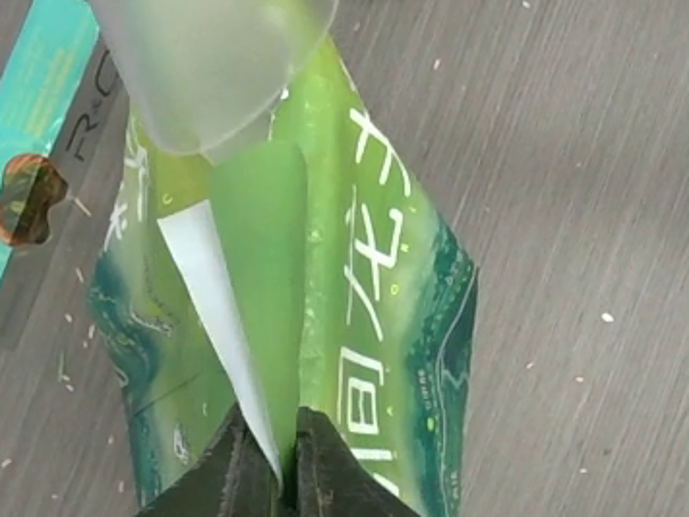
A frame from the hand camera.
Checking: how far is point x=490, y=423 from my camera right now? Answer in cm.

Approx. 40.0cm.

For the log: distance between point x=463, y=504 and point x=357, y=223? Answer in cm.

Approx. 23.2cm.

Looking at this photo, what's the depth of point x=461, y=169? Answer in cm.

Approx. 41.7cm.

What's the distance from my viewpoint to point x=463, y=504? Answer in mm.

Approx. 394mm.

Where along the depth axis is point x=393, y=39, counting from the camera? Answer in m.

Approx. 0.428m.

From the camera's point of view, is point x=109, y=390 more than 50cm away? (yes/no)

No.

